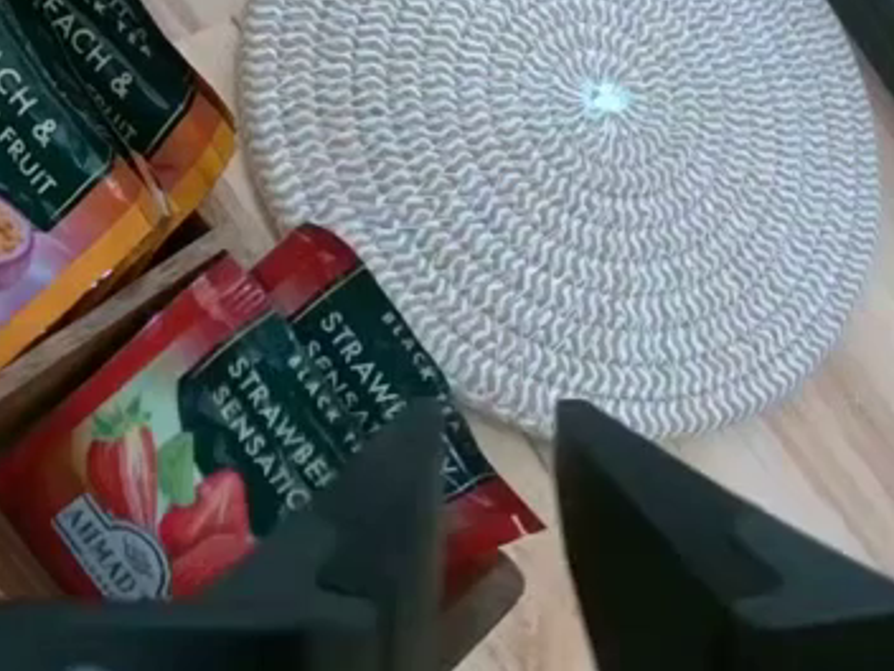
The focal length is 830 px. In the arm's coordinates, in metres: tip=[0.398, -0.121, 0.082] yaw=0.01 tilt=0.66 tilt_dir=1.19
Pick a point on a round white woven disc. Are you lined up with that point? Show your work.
Round white woven disc: at (554, 102)
Where the gripper would land, going straight down: (350, 457)
Offset right in the image ≈ 0.055 m
Offset up in the image ≈ 0.097 m
Image right, in the arm's axes = (cos(yaw), sin(yaw)) = (cos(0.01), sin(0.01)) = (1.000, 0.010)
Image up, in the arm's axes = (-sin(yaw), cos(yaw)) = (-0.010, 1.000)
Move = offset right × image right + offset up × image up = 0.055 × (1.000, 0.010) + 0.097 × (-0.010, 1.000) = (0.054, 0.098) m
Goal = tip + move = (0.398, -0.121) + (0.054, 0.098) = (0.452, -0.023) m
Length of the move = √(0.054² + 0.098²) = 0.112 m
Lined up (within 0.02 m)? 0.112 ≥ 0.02, so no
